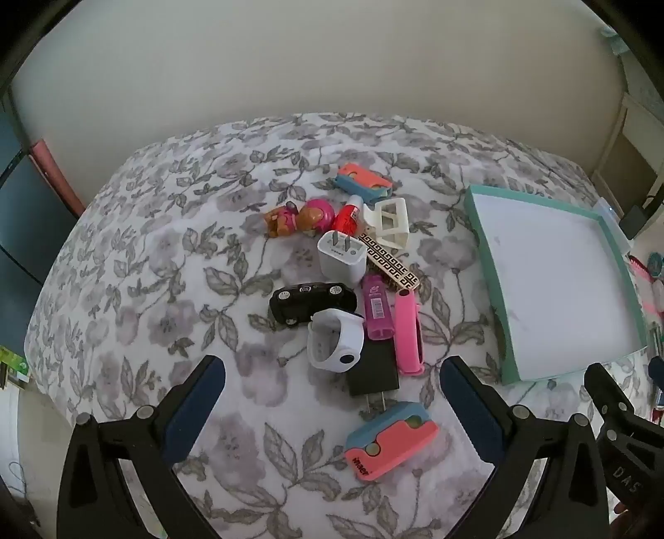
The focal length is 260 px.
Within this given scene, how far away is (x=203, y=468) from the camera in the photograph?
6.54 inches

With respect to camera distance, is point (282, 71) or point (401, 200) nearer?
point (401, 200)

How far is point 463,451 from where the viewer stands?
6.22 inches

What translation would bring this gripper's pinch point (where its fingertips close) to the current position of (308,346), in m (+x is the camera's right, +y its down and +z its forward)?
(-0.018, 0.015, 0.072)

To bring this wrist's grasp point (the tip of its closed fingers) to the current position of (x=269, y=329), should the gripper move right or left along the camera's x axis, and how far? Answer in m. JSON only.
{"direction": "left", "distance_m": 0.057}

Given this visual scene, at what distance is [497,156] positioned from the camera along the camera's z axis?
0.338 metres

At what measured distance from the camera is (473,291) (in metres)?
0.228

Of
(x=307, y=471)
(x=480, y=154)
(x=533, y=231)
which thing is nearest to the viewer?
(x=307, y=471)

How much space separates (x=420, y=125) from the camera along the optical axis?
39.4 cm

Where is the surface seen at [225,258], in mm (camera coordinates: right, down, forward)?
(-123, -31, 278)

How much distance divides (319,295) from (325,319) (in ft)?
0.081

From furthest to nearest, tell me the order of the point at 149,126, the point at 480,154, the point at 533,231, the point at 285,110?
the point at 149,126 → the point at 285,110 → the point at 480,154 → the point at 533,231

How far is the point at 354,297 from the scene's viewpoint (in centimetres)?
21.4

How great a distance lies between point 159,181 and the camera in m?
0.401

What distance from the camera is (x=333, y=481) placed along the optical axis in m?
0.160

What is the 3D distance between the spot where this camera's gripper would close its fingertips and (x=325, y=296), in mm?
83

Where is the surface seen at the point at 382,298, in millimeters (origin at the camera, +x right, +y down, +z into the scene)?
(42, 11, 205)

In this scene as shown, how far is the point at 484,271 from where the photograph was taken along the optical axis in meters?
0.236

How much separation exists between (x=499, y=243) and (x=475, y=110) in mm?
364

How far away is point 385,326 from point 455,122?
0.503 m

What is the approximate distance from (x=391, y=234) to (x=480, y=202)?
14.8cm

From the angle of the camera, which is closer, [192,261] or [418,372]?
[418,372]

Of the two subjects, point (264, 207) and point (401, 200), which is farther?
point (264, 207)

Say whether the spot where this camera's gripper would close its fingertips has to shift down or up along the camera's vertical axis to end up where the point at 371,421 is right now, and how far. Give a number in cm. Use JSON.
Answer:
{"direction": "down", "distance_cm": 7.0}

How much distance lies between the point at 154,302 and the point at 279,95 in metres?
0.489

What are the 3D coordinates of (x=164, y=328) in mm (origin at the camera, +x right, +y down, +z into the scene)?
(-186, 49, 239)

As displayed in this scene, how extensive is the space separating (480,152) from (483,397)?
43.8 cm
